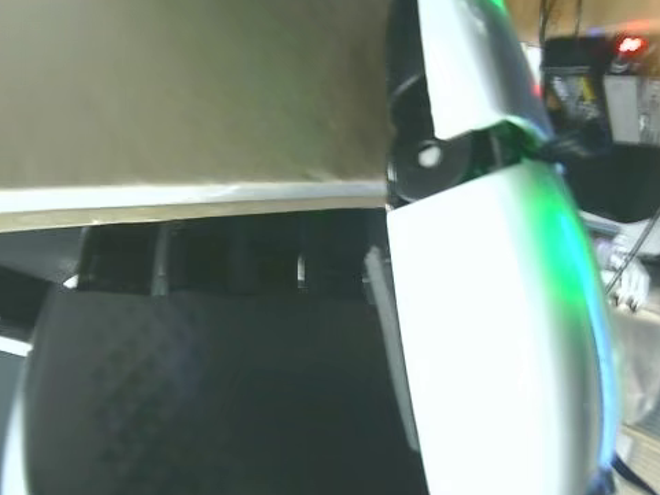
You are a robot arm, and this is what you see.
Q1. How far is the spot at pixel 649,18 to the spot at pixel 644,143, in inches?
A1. 6.8in

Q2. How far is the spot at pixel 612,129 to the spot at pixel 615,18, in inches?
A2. 5.6in

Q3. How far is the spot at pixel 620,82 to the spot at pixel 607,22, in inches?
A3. 2.7in

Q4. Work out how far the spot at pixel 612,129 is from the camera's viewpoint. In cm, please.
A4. 54.0cm

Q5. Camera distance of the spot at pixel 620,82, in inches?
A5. 18.1in

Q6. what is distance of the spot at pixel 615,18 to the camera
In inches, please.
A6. 17.8in

